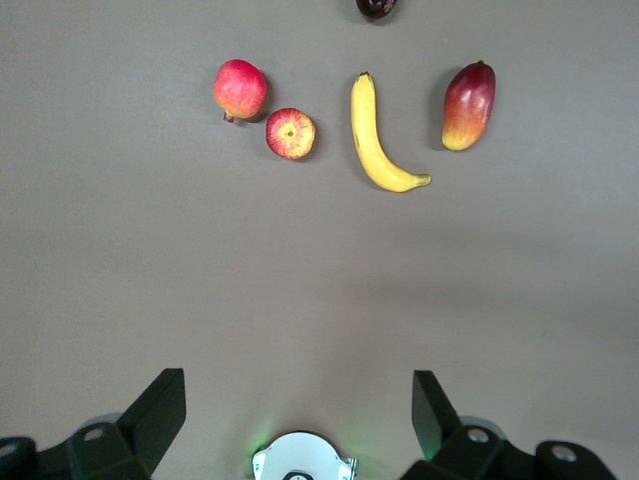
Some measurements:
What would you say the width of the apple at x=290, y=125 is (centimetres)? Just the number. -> 7.0
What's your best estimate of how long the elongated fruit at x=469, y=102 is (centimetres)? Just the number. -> 11.7
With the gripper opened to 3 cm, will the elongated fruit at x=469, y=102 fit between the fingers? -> No
